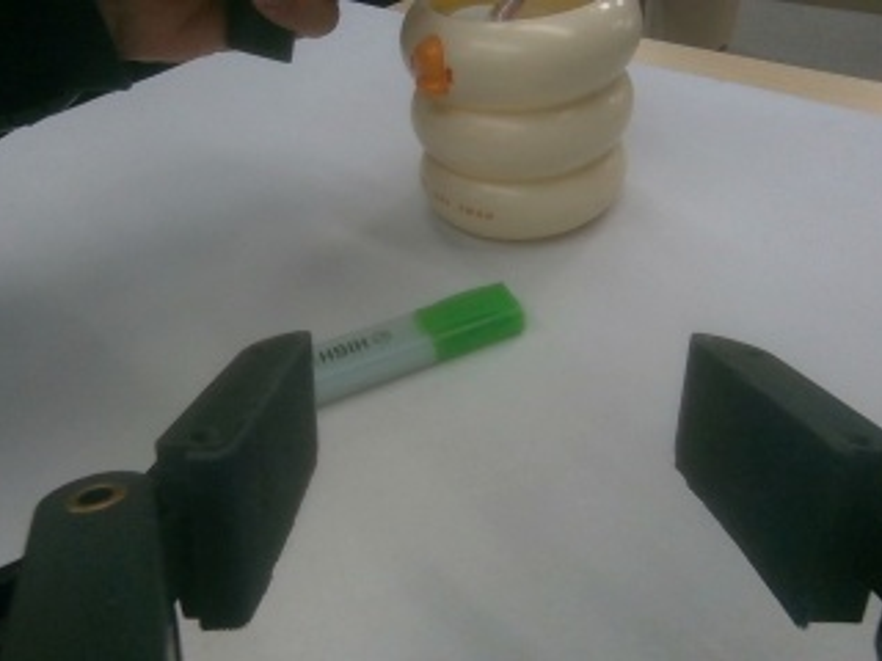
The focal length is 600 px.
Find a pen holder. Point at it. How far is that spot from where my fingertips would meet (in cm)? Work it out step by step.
Where the fingertips would meet: pixel (490, 365), depth ≈ 11.2 cm
Pen holder: pixel (522, 103), depth ≈ 23.7 cm
Ahead = object depth − fingertip depth = 23.7 − 11.2 = 12.5 cm
Right of the fingertips ≈ 2.3 cm
Down from the fingertips ≈ -9.6 cm
Total distance = √(ahead² + right² + down²) = √(12.5² + 2.3² + (-9.6)²) = 15.9 cm
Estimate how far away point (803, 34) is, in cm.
180.8
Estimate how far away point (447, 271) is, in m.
0.28
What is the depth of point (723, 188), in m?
0.30
